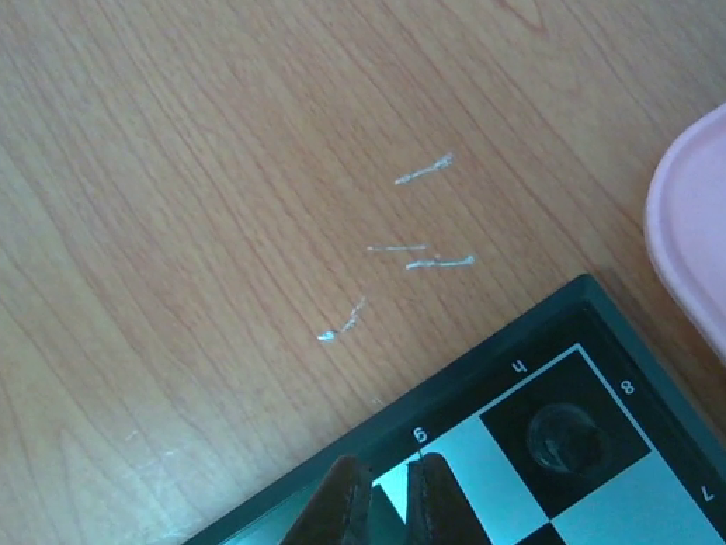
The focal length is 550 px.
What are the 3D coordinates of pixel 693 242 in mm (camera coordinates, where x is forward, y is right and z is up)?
(155, 96, 9)

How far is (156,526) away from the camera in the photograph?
0.167 metres

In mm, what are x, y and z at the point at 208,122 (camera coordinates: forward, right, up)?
(187, -51, 50)

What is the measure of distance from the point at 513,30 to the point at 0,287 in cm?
18.9

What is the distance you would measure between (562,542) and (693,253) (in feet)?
0.291

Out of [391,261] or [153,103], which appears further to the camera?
[153,103]

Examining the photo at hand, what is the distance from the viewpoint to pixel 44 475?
0.575 feet

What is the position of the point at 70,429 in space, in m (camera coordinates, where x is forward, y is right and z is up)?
(0.177, -0.093, -0.050)

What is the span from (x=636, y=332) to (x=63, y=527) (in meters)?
0.185

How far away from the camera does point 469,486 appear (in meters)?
0.139

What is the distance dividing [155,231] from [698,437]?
17.0 centimetres

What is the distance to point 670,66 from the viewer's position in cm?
16.7

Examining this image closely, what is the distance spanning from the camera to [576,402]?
0.456 feet

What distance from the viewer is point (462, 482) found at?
0.140 meters

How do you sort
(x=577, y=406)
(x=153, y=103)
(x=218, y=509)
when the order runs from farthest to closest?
(x=153, y=103), (x=218, y=509), (x=577, y=406)

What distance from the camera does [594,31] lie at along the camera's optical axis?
0.172 metres

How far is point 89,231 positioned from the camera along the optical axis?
0.187 meters

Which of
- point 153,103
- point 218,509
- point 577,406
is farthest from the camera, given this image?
point 153,103

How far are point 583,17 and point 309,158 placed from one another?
9.8cm

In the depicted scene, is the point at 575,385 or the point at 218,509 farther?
the point at 218,509

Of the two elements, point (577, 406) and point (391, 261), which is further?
point (391, 261)

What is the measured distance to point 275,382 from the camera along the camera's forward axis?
169 millimetres

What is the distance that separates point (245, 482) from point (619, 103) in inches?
6.42
